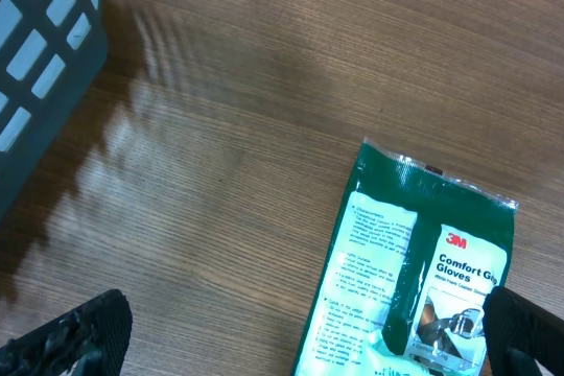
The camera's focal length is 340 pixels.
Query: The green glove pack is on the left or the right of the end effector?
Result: right
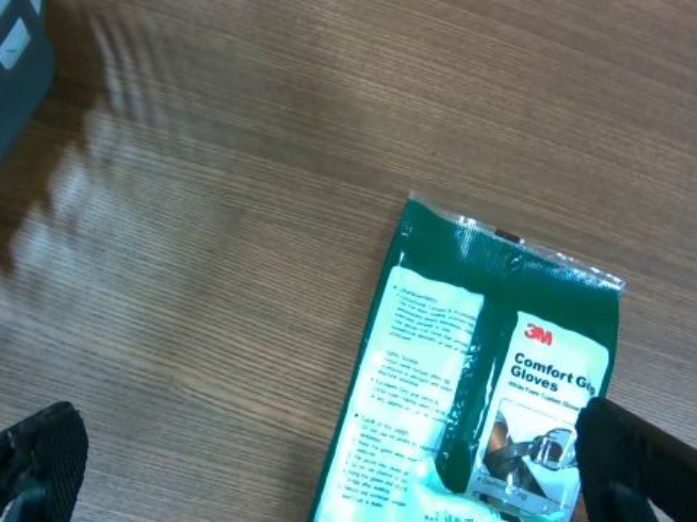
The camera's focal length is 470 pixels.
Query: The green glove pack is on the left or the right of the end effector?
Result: right
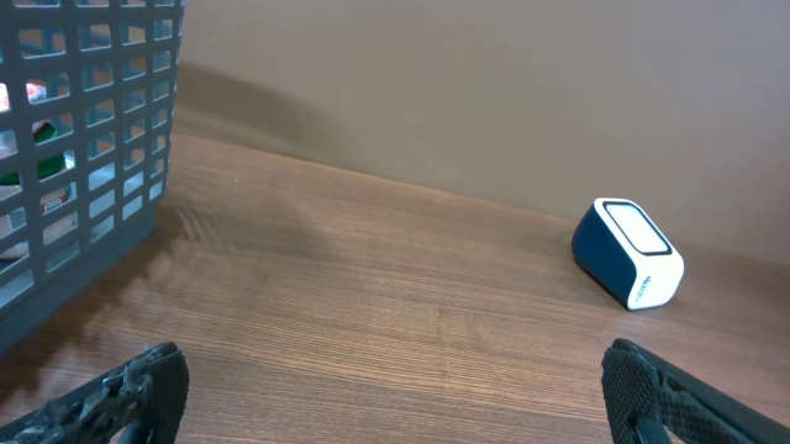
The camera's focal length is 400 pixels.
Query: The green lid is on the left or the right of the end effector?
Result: left
